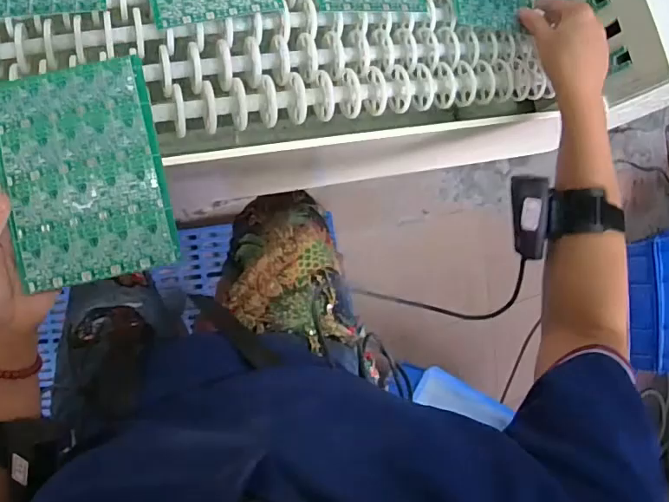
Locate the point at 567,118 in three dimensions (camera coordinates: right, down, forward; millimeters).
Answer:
(212, -104, 432)

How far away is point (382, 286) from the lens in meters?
1.45

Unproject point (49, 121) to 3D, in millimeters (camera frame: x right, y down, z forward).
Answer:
(-178, -80, 295)

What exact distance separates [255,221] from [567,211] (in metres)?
0.50

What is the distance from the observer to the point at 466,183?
60.49 inches

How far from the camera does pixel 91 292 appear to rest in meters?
0.67

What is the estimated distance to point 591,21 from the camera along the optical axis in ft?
1.38

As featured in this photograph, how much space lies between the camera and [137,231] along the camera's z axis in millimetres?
317

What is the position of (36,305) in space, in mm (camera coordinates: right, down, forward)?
(-194, 42, 315)

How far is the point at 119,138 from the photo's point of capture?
311 millimetres

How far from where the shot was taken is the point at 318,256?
0.72 m

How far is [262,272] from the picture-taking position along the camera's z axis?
0.68 meters

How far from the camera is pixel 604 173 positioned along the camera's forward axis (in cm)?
42.1
